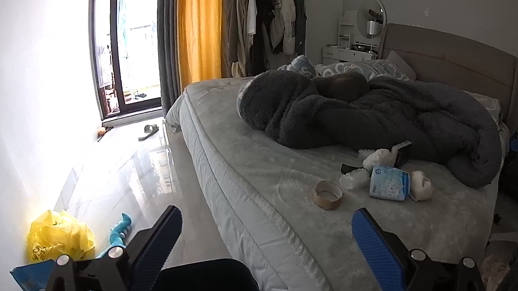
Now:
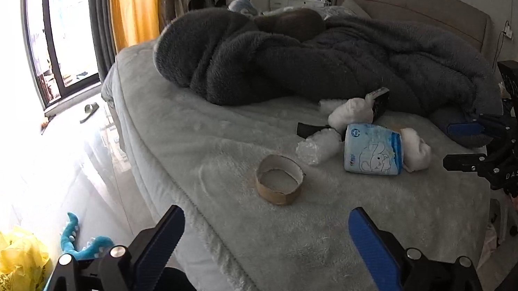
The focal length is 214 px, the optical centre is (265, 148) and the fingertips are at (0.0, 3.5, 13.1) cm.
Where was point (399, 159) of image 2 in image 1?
[406, 189]
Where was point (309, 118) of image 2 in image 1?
[350, 161]
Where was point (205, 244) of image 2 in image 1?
[280, 227]
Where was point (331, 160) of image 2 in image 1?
[361, 189]
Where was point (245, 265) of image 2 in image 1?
[303, 238]
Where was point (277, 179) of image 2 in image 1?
[326, 195]
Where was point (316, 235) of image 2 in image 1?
[346, 226]
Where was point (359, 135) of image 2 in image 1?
[380, 173]
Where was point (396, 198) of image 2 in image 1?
[400, 214]
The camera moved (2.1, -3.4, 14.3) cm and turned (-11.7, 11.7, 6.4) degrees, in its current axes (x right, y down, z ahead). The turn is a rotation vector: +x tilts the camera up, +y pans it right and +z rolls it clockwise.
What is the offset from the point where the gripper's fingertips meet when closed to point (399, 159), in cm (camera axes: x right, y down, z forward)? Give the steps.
Same point in image 1: (406, 189)
Lens distortion: too large to triangulate
Depth by eye: about 22.1 cm
Right of the camera: about 16.0 cm
Down from the camera: about 1.2 cm
Offset = (right, down, depth) - fingertips = (16.0, 1.2, 22.1) - (0.0, 3.5, 13.1) = (16.0, -2.3, 9.0) cm
Would the fingertips close on that exact spot? no
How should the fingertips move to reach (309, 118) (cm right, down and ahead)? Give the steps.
Same point in image 1: (350, 161)
Lens distortion: small
With the camera's turn undone = (350, 161) rotated by (11.7, -11.7, -6.4) degrees = (302, 111)
Shift in x = 302 - 309 = -7 px, too small to triangulate
Depth by eye: about 34.8 cm
Right of the camera = (x - centre x) * depth / focal length = (309 - 265) * 34.8 / 214 = 7.2 cm
Down from the camera = (y - centre y) * depth / focal length = (118 - 148) * 34.8 / 214 = -4.9 cm
Offset = (right, down, depth) - fingertips = (7.2, -4.9, 34.8) - (0.0, 3.5, 13.1) = (7.2, -8.4, 21.7) cm
Would the fingertips close on that exact spot? no
